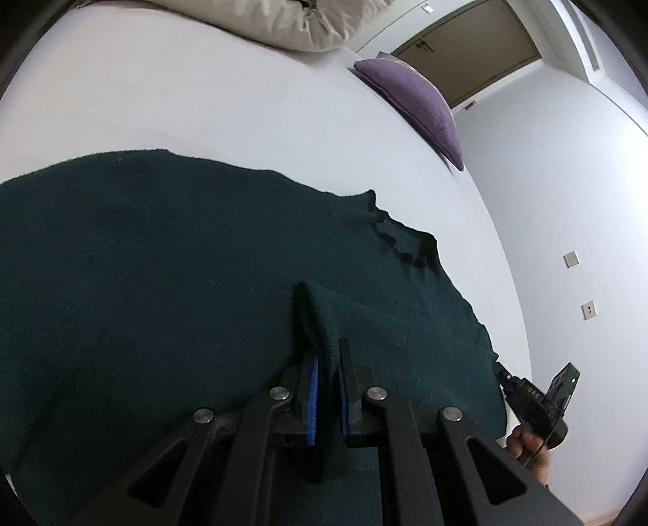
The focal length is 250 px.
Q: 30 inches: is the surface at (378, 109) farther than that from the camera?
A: no
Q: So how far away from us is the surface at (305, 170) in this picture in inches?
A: about 7.1 inches
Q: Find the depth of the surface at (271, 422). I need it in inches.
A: about 2.5 inches
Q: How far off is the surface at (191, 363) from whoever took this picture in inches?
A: about 3.2 inches
